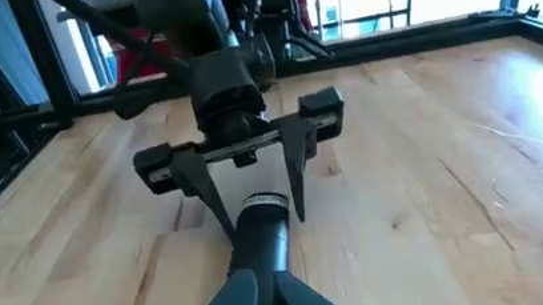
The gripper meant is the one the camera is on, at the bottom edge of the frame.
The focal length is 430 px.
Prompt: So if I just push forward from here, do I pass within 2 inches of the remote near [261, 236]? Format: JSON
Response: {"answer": false}

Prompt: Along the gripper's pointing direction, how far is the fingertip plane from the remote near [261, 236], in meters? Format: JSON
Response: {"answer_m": 0.20}

